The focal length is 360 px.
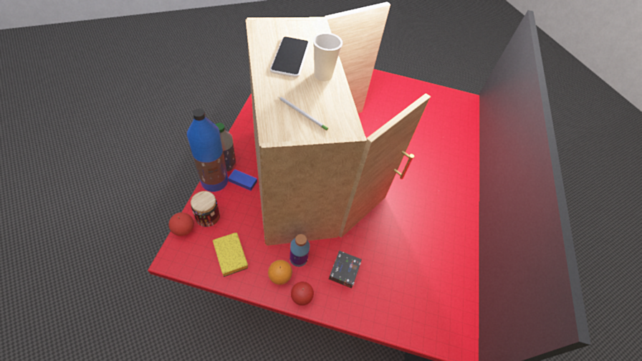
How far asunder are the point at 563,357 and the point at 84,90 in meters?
3.148

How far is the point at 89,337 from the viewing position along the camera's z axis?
157.0 cm

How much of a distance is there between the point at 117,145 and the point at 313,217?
5.622 ft

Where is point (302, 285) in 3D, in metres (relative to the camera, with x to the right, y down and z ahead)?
(-0.051, 0.282, 0.977)

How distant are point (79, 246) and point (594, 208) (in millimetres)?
2928

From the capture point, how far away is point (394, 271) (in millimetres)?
1086

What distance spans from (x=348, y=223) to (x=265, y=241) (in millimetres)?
253

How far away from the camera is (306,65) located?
898 mm

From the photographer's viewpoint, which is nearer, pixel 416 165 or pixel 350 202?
pixel 350 202

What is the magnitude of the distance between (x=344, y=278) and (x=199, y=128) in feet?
1.881

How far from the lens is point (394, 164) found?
1.036 metres

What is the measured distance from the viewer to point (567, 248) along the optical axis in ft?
2.414

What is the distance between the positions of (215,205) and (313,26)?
0.577 m

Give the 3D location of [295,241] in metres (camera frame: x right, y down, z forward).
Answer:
(-0.068, 0.163, 0.978)

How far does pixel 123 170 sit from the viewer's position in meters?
2.082

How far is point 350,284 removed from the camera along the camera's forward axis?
1.023 metres

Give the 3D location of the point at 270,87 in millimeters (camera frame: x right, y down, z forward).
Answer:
(-116, -213, 838)

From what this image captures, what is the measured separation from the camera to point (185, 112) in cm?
239.2

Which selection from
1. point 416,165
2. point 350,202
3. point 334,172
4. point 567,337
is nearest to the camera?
point 567,337

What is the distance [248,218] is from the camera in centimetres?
114.1

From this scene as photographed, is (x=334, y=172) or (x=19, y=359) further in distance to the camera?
(x=19, y=359)

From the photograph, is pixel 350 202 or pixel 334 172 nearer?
pixel 334 172

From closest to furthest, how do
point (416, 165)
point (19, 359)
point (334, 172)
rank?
point (334, 172), point (416, 165), point (19, 359)
